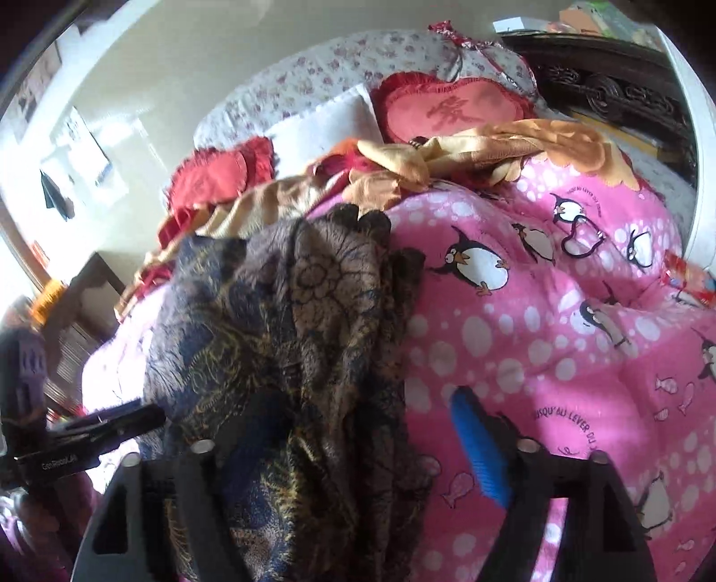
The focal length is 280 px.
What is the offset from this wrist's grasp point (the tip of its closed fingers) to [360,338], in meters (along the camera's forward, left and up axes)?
(0.002, 0.001, 0.027)

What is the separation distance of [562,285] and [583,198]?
6.98 inches

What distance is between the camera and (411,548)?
0.330 feet

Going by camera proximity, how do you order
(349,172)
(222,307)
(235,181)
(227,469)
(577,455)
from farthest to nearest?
(235,181), (349,172), (222,307), (577,455), (227,469)

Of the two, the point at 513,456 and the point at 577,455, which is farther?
the point at 577,455

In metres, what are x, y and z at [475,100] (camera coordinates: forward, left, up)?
(0.472, -0.279, 0.525)

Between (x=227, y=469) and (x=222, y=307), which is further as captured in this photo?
(x=222, y=307)

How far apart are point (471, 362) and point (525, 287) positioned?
0.061 meters

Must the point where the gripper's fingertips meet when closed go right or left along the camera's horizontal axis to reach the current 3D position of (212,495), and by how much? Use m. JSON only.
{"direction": "left", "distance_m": 0.039}

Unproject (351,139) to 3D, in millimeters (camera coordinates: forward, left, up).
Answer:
(314, 12, 238)

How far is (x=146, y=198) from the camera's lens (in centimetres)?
99.3

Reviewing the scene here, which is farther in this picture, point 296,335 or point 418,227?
point 418,227

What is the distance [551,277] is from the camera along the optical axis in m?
0.156

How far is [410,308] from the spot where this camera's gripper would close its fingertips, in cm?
6.1

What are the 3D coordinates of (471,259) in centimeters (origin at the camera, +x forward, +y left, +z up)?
(17.1, -7.4, 3.8)

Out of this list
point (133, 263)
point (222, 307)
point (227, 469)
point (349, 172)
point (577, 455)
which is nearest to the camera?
point (227, 469)

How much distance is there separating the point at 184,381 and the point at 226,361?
3.3cm

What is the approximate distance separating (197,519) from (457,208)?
0.774 ft

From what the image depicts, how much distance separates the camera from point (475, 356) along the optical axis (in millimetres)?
147

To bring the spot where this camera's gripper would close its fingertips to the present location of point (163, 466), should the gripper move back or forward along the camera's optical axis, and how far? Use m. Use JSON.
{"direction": "back", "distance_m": 0.070}

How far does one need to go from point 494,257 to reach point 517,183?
0.221m

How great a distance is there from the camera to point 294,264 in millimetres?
153

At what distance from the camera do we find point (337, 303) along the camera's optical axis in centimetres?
14.2

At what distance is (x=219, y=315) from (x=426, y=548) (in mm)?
174

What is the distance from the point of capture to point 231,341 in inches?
5.55

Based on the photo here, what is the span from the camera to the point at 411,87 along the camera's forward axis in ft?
1.807

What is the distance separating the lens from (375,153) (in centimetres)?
27.0
